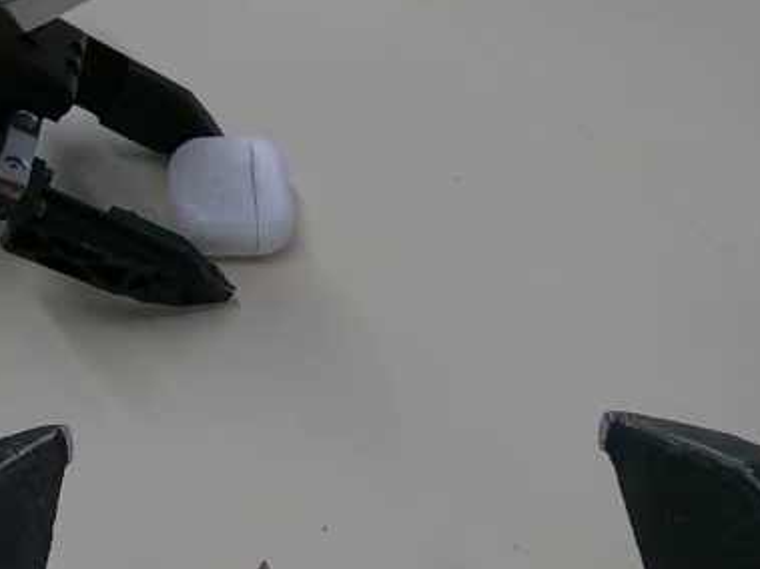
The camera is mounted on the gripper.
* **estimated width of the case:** 4.5 centimeters
